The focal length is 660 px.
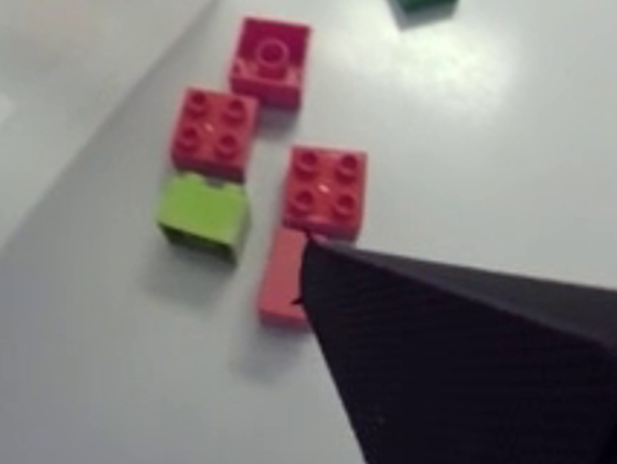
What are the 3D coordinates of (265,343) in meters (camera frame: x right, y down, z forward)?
(-0.016, 0.045, 0.263)

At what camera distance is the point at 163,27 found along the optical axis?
0.28 metres

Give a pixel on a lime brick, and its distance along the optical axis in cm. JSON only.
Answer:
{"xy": [207, 218], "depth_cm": 24.4}

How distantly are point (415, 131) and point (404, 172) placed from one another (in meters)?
0.02

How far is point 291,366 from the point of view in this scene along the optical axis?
261mm

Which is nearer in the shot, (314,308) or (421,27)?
(314,308)

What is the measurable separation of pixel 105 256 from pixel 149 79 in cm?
8.6

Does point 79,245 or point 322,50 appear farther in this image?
point 322,50

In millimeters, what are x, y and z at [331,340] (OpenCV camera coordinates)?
(4, 17, 101)

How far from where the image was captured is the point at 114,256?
0.27 meters

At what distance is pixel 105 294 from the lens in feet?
0.87

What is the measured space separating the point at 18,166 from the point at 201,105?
3.18 inches

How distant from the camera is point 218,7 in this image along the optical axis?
1.001 ft

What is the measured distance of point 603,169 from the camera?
0.29 m

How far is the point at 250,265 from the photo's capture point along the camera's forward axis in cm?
27.2

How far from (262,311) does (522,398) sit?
0.18 meters

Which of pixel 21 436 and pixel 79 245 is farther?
pixel 79 245

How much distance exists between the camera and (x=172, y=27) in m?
0.29
